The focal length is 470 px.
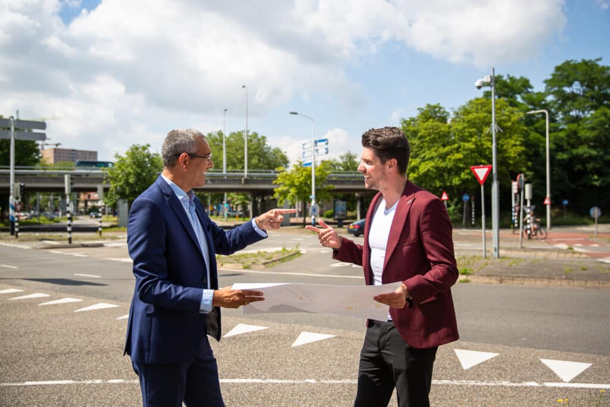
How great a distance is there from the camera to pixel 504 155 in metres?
42.1

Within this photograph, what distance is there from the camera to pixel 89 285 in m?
10.4

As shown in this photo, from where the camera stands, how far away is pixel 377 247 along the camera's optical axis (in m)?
2.57

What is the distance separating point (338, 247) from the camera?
9.43ft

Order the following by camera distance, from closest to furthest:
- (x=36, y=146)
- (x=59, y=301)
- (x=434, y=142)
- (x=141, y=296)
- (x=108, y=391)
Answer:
(x=141, y=296), (x=108, y=391), (x=59, y=301), (x=434, y=142), (x=36, y=146)

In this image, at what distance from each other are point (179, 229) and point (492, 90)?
17.2 meters

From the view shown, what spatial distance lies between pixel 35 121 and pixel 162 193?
25064 millimetres

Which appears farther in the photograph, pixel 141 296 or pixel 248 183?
pixel 248 183

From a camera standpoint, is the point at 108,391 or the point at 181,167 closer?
the point at 181,167

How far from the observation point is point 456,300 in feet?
27.9

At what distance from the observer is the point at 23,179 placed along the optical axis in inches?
1734

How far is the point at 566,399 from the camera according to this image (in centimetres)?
385

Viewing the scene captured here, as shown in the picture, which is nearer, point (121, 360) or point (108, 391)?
point (108, 391)

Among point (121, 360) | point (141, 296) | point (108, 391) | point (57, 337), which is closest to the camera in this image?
point (141, 296)

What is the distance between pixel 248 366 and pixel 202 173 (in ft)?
9.48

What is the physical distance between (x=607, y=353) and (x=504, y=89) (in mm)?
50364

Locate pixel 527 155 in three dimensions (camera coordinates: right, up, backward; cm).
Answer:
(2205, 472, -4691)

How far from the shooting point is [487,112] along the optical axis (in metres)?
44.3

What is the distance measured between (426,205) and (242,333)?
4.38 meters

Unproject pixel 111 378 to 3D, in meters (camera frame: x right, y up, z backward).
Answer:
(-1.83, -1.65, -4.48)

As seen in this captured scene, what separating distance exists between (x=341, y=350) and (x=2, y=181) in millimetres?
45122

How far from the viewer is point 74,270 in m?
13.2

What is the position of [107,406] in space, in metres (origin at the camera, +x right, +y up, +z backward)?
(-1.59, -1.63, -3.81)
